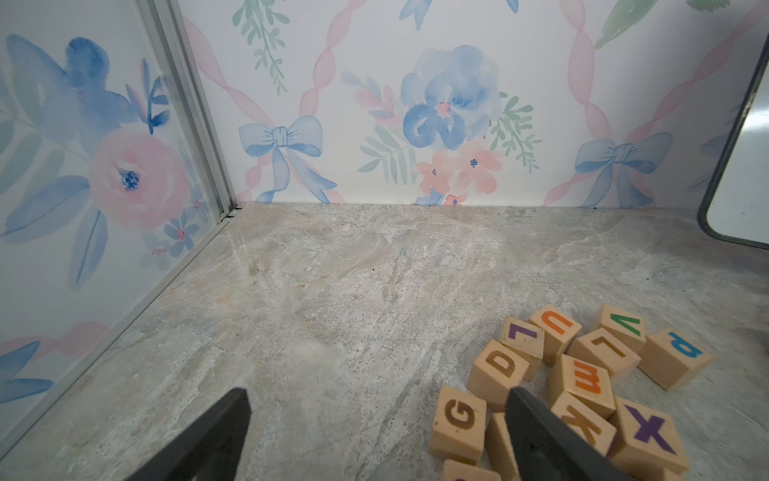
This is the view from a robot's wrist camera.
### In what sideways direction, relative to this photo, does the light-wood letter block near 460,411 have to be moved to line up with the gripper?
left

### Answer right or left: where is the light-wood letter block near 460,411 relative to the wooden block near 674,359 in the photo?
left

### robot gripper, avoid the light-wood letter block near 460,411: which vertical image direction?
up

